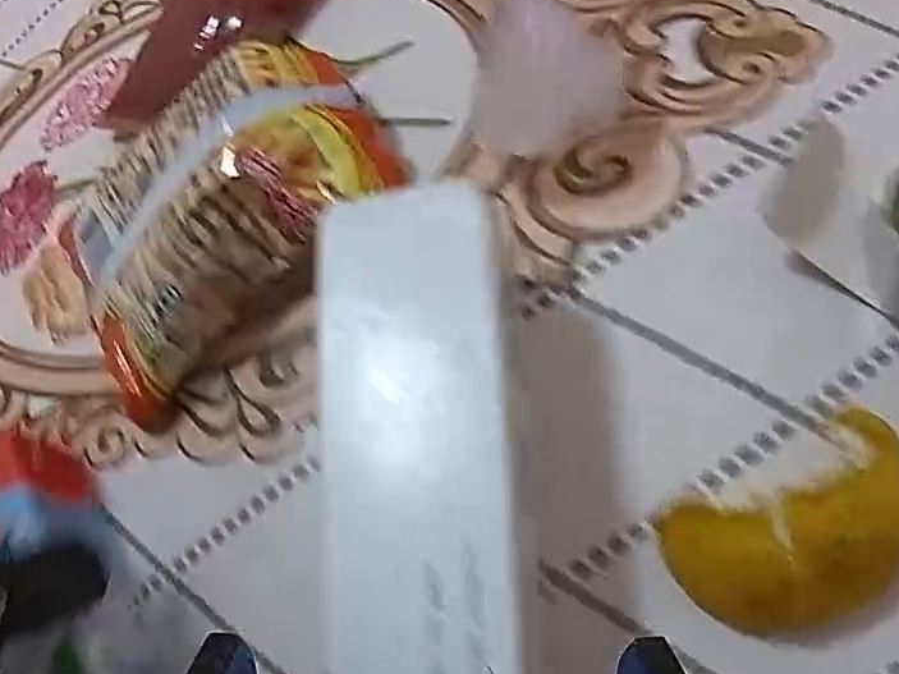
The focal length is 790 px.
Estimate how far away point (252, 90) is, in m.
0.19
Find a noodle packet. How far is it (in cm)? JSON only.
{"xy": [224, 210], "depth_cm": 18.7}
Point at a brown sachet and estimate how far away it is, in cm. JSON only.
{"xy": [218, 24], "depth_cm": 23.2}
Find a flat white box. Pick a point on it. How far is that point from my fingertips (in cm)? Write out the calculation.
Where the fingertips would meet: pixel (440, 668), depth ≈ 12.9 cm
Flat white box: pixel (422, 478), depth ≈ 14.7 cm
Ahead = object depth − fingertip depth = 14.7 − 12.9 = 1.8 cm
Right of the fingertips ≈ -0.3 cm
Down from the fingertips ≈ -3.1 cm
Straight-line distance = √(ahead² + right² + down²) = √(1.8² + (-0.3)² + (-3.1)²) = 3.6 cm
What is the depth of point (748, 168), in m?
0.17
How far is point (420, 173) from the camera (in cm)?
20.5
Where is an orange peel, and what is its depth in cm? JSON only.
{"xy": [806, 523], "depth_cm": 13.0}
